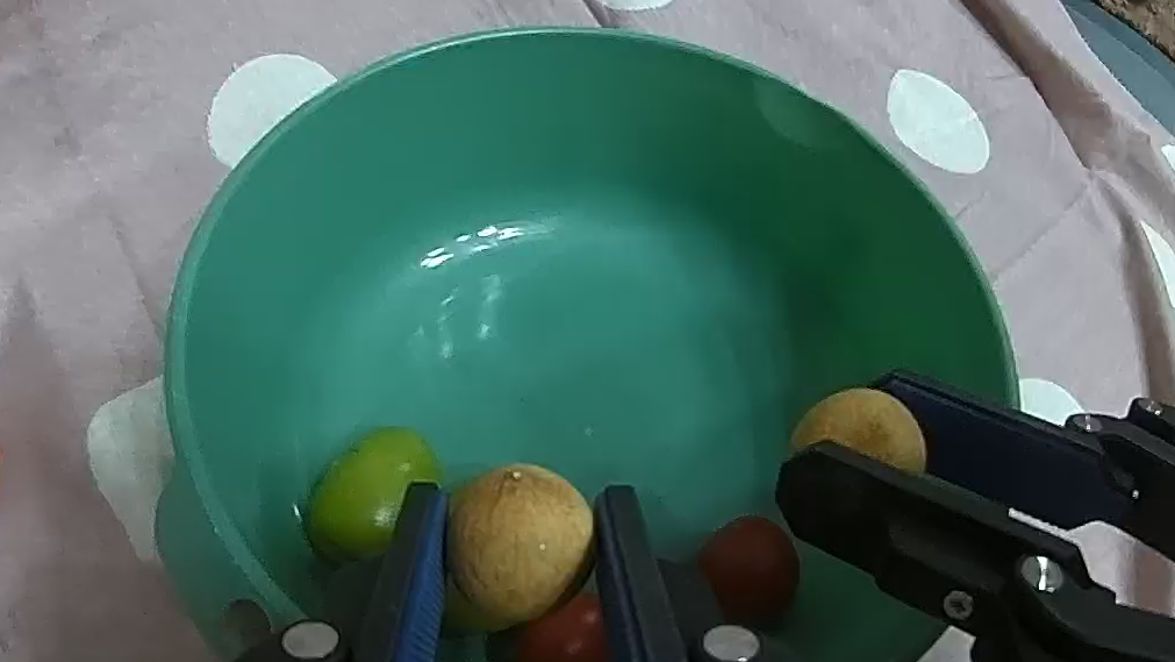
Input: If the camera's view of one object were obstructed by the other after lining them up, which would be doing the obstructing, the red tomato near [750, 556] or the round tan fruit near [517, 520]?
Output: the round tan fruit
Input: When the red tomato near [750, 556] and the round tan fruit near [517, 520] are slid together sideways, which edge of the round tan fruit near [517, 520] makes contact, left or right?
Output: right
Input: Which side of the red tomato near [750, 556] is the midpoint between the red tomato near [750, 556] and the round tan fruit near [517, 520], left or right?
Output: left
